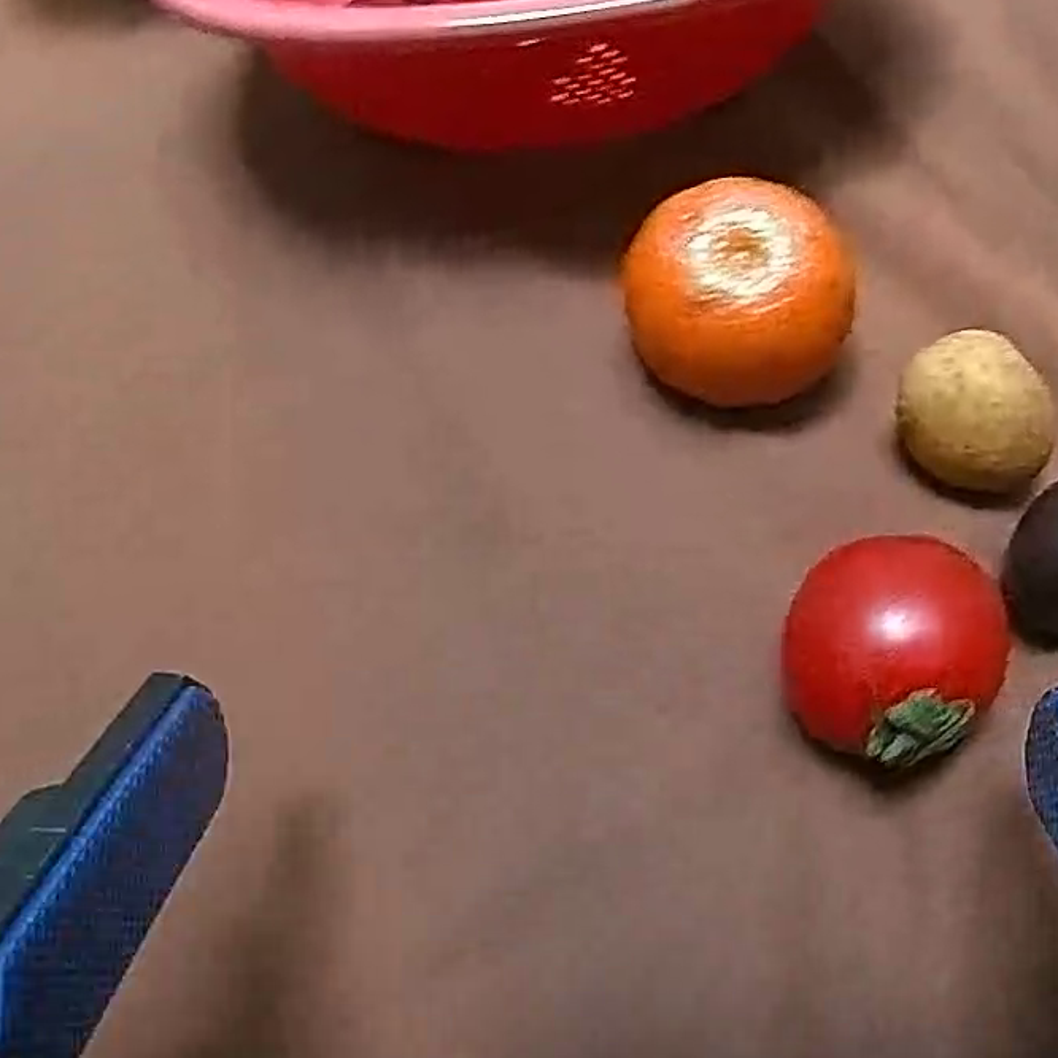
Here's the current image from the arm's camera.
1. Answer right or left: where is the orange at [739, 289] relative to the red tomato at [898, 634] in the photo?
left
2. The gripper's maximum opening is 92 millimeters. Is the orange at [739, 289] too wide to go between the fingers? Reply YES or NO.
NO
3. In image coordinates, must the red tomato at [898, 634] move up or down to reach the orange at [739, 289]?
up
